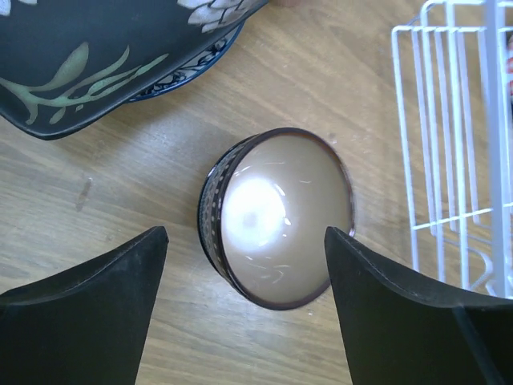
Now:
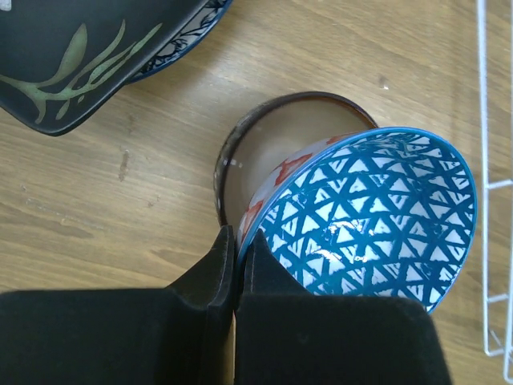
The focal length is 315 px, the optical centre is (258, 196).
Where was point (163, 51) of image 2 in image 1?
[165, 78]
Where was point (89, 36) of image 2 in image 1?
[90, 54]
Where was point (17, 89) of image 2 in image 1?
[6, 89]
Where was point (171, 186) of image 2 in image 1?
[135, 219]
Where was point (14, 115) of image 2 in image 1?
[0, 112]
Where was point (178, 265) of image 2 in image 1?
hidden
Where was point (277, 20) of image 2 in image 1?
[250, 76]
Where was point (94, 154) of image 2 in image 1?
[51, 180]
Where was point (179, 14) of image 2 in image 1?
[183, 49]
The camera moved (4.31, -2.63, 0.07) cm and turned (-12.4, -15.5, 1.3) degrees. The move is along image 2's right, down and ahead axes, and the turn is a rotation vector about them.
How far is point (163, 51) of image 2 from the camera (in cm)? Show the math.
Same point in image 1: (165, 78)
Lens distortion: small
With the camera's turn undone = (165, 78) rotated by (12.4, 15.5, -1.3) degrees = (244, 1)
Parallax in x = 244 - 163 = 81 px
Pixels from centre = 244 - 258 = -14 px
Depth = (focal length · move right - pixels from centre · move ahead) / parallax = (315 · 4.31 - (-14) · 0.07) / 81 = (1357.65 - (-0.98)) / 81 = 1358.63 / 81 = 16.8 cm
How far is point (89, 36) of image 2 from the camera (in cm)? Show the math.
Same point in image 1: (90, 54)
Lens distortion: small
With the camera's turn undone = (90, 54) rotated by (12.4, 15.5, -1.3) degrees = (171, -14)
Parallax in x = 171 - 89 = 82 px
Pixels from centre = 171 - 258 = -87 px
Depth = (focal length · move right - pixels from centre · move ahead) / parallax = (315 · 4.31 - (-87) · 0.07) / 82 = (1357.65 - (-6.09)) / 82 = 1363.74 / 82 = 16.6 cm
